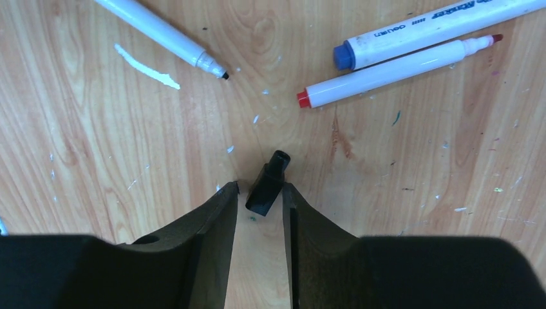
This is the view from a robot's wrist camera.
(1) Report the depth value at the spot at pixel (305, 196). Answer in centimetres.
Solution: 15.3 centimeters
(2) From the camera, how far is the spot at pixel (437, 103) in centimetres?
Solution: 13.0 centimeters
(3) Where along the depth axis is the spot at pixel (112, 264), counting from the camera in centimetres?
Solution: 3.7 centimeters
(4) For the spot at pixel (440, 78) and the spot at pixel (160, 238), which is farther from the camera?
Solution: The spot at pixel (440, 78)
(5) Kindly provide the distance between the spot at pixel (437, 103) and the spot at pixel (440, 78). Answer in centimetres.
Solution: 1.2 centimeters
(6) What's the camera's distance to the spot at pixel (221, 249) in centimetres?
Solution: 9.5 centimeters
